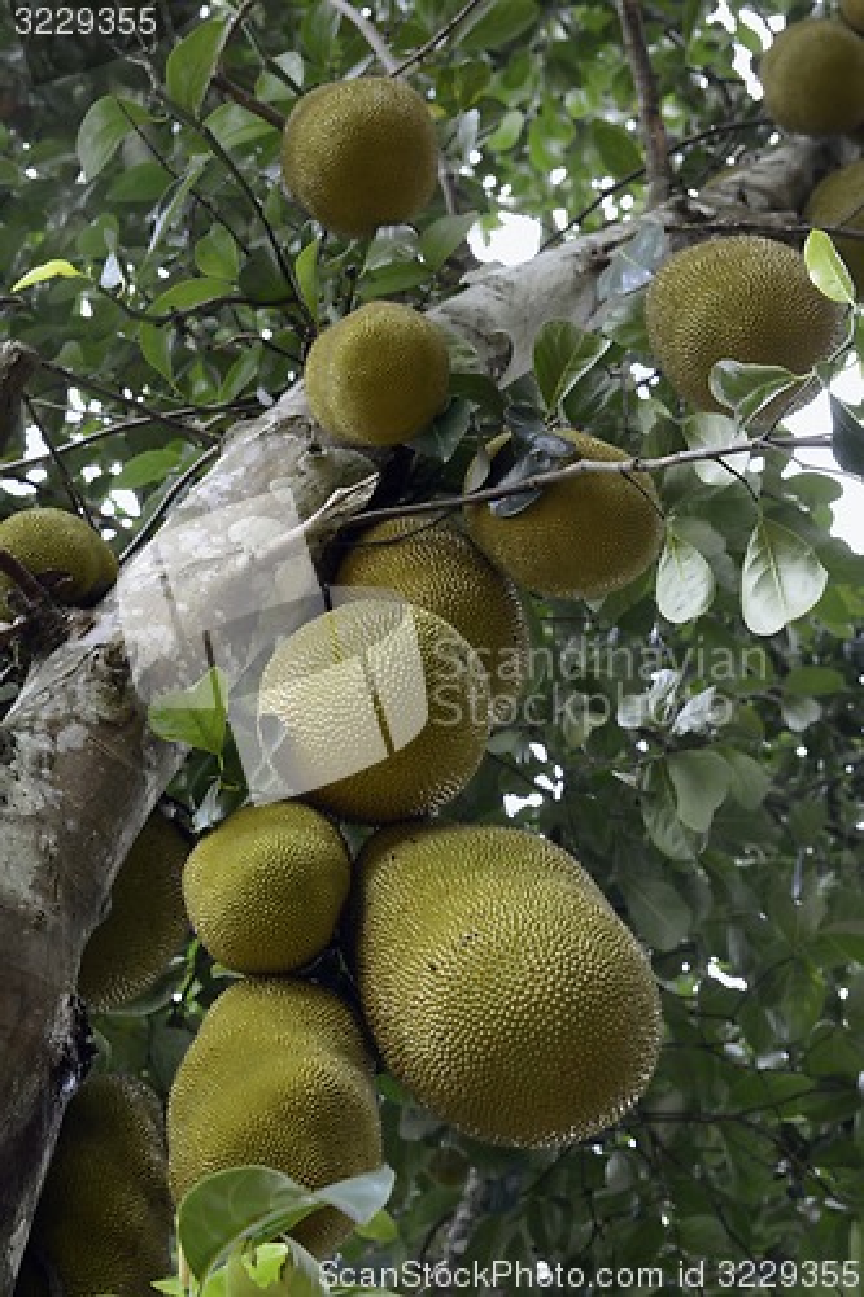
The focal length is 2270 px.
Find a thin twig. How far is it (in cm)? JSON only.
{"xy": [590, 468], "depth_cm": 224.8}
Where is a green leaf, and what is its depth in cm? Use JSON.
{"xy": [263, 1210], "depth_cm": 162.6}
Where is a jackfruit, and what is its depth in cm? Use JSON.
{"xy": [502, 984], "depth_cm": 194.8}
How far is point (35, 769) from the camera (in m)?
1.998
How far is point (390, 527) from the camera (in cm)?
243.0
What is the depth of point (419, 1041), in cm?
199.6
